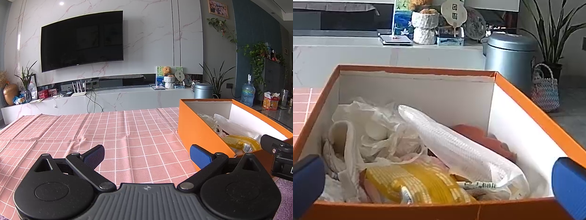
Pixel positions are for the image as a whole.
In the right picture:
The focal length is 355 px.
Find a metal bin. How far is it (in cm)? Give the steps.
Pixel: (511, 59)
Edge pixels: (484, 60), (532, 66)
Apparent size = sqrt((532 - 484)**2 + (66 - 60)**2) = 48 px
Real size ~ 22.7 cm
Depth = focal length * real size / apparent size = 355 * 22.7 / 48 = 167.9 cm
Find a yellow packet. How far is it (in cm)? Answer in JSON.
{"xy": [417, 182], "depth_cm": 24.3}
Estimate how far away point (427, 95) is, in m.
0.458
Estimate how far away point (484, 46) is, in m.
1.738
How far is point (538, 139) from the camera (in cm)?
33.5
